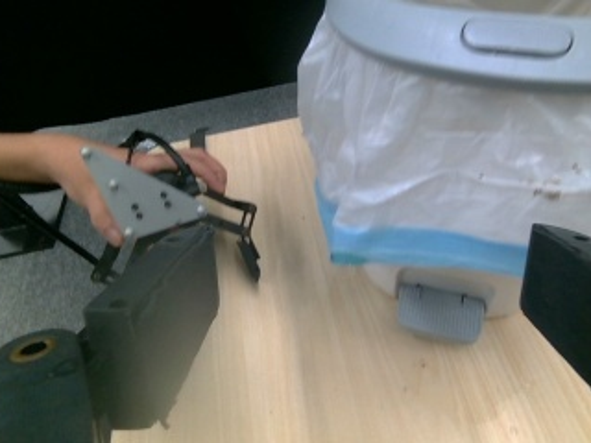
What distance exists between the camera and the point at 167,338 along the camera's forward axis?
6.3 centimetres

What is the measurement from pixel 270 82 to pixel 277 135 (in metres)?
0.988

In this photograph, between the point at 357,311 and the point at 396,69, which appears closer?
the point at 396,69

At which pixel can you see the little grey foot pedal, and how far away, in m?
[440,311], 0.313 m

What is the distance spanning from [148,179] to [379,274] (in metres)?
0.198

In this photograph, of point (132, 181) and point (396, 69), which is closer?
point (396, 69)

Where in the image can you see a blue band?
[458, 248]

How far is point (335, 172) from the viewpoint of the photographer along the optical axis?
0.221 meters

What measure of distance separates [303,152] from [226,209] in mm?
123

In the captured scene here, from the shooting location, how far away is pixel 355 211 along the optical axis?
0.204 meters

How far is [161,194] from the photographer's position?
0.311 metres

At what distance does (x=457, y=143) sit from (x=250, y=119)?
4.951ft

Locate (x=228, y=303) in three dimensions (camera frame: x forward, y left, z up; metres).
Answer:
(0.381, 0.062, -0.076)

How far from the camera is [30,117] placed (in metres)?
1.410

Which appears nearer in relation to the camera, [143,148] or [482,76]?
[482,76]

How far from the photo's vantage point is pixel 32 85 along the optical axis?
132.6cm

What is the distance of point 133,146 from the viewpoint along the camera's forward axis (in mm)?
376

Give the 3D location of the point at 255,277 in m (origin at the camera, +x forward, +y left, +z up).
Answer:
(0.378, 0.036, -0.052)

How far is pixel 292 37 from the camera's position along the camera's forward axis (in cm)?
131.3
